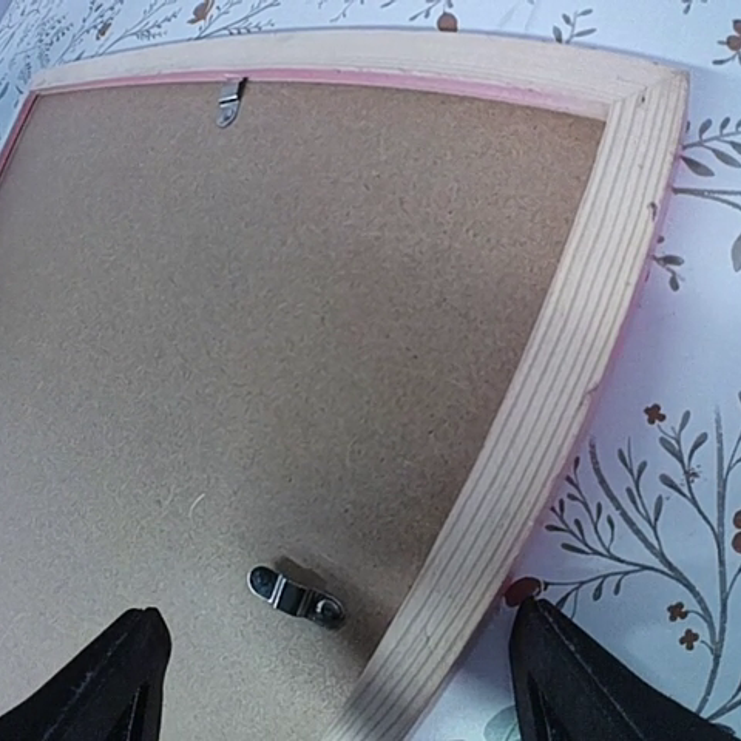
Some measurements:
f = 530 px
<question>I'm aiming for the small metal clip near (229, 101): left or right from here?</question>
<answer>I'd say left.</answer>
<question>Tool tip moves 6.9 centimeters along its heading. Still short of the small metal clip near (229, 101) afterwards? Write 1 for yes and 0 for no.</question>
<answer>1</answer>
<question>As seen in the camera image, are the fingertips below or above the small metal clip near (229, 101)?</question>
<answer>In the camera image, the fingertips are below the small metal clip near (229, 101).</answer>
